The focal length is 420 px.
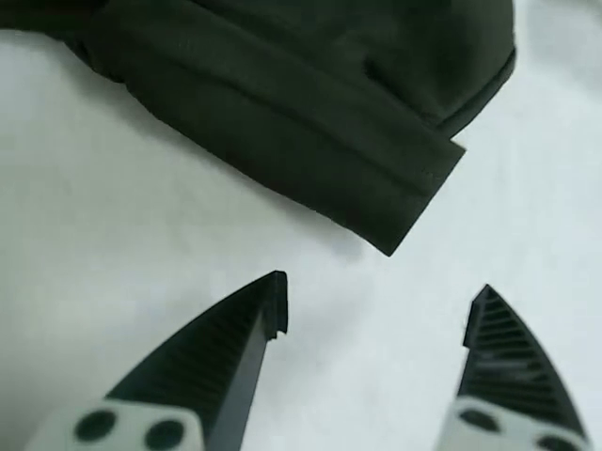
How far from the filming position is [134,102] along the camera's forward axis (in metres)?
0.152

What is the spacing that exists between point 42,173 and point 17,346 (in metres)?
0.064

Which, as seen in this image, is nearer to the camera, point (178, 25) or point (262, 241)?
point (178, 25)

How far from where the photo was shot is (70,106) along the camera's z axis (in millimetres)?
151

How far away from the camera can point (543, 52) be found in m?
0.159

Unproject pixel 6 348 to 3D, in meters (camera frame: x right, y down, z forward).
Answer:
(-0.112, 0.045, 0.156)

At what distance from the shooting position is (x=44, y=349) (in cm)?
15.7

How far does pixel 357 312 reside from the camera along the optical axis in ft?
0.534

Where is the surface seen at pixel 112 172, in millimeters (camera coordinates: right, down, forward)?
(-72, -19, 154)

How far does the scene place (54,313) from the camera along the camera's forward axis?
0.156 m

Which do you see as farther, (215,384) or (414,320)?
(414,320)

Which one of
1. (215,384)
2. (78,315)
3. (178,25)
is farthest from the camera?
(78,315)

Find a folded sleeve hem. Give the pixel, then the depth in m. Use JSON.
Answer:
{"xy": [376, 202], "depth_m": 0.138}

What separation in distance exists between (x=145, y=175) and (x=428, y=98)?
0.102 metres

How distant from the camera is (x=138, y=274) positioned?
15.7cm

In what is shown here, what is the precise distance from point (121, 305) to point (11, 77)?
9.0cm

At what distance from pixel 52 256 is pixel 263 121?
9.2 centimetres

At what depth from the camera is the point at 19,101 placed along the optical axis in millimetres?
150
